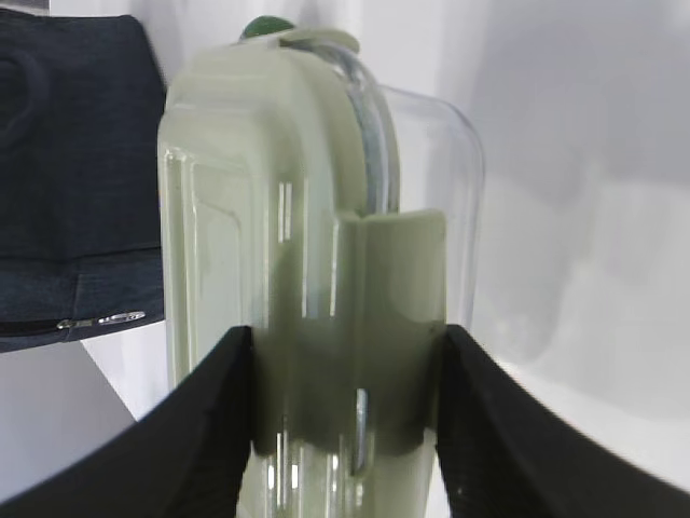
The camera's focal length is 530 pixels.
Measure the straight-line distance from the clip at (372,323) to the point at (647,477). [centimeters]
4.6 cm
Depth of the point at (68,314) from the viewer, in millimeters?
343 mm
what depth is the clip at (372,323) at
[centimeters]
9.5 cm
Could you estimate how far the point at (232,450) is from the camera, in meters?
0.091 m
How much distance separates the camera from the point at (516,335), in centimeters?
19.0 cm
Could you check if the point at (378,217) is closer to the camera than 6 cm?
no
